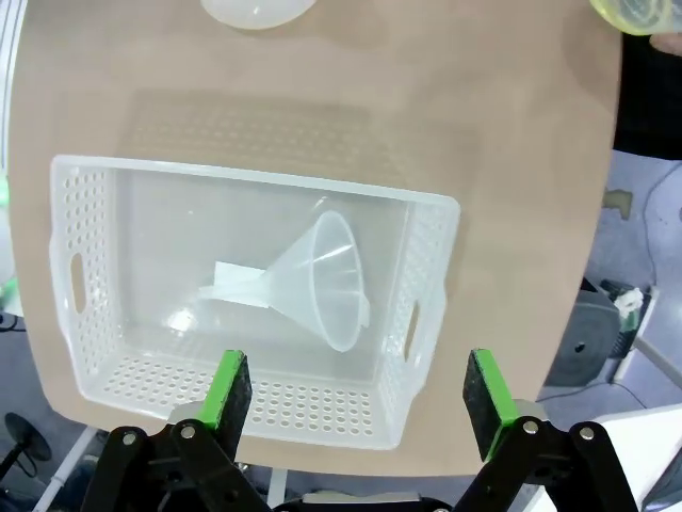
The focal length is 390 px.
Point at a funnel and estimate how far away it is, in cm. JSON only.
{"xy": [325, 282], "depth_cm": 33.1}
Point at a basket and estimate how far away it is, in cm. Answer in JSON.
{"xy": [64, 277], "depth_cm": 24.5}
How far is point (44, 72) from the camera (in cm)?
25.5
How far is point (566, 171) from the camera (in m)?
0.303
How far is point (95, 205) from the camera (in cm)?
27.6
